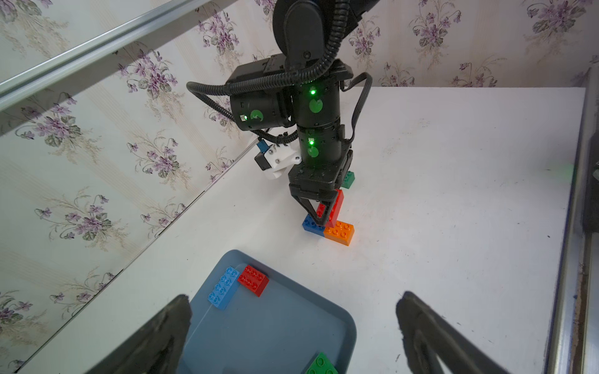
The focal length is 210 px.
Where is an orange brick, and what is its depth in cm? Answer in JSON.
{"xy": [340, 232], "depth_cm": 38.2}
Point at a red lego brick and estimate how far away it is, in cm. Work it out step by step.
Position in the image: (252, 278)
Edge pixels: (243, 271), (264, 288)
Size in pixels = √((264 − 243)² + (288 − 271)²) = 27 px
True size ≈ 5.0 cm
Distance from the camera = focal length × true size ÷ size in pixels = 210 × 5.0 ÷ 27 = 38.9 cm
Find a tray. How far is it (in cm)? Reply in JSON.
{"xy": [271, 333], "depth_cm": 33.0}
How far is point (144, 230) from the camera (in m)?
0.592
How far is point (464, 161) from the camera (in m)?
0.412
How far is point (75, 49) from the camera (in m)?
0.399
